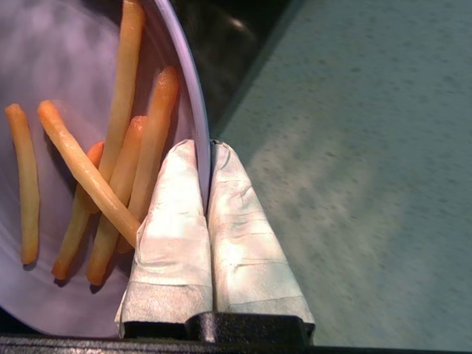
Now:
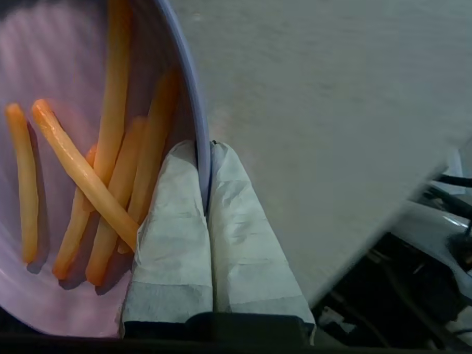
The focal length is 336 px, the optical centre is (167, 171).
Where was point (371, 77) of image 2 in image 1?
out of view
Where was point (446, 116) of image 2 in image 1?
out of view
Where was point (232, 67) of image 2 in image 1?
[430, 136]
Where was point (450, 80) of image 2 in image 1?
out of view
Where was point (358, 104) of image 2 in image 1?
out of view
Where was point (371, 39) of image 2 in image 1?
out of view
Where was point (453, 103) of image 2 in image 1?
out of view
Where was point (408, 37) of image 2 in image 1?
out of view
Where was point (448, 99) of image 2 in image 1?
out of view
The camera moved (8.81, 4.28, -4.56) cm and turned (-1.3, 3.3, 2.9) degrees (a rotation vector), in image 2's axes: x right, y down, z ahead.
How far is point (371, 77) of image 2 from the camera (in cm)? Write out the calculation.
Same point in image 1: out of view, so can't triangulate
Estimated depth ≈ 21.0 cm
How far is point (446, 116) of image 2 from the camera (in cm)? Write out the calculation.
Same point in image 1: out of view, so can't triangulate
Estimated depth ≈ 20.2 cm
